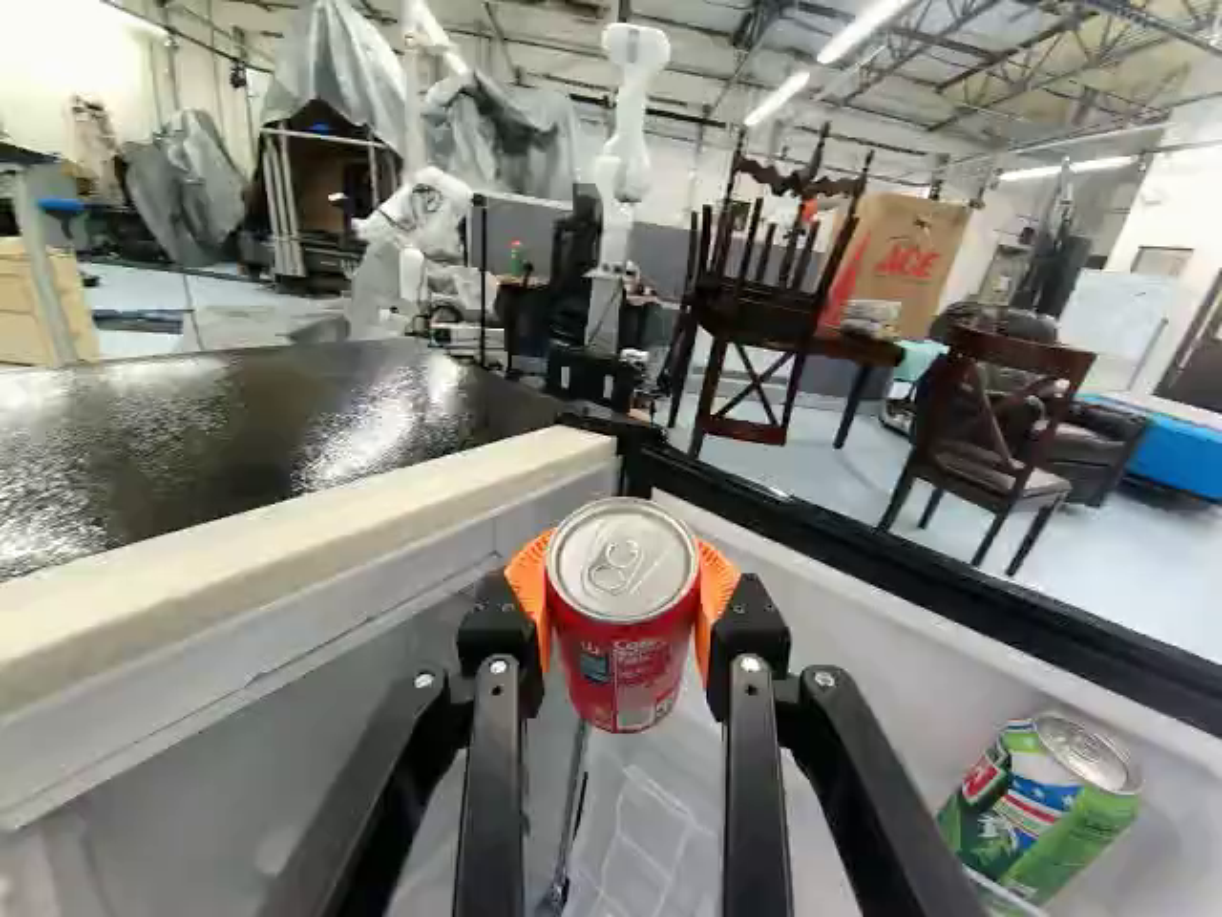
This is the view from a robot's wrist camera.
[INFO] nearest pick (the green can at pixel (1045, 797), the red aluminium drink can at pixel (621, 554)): The red aluminium drink can.
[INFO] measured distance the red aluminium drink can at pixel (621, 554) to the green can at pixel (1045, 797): 10.4 in.
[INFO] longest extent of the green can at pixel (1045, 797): 4.1 in.
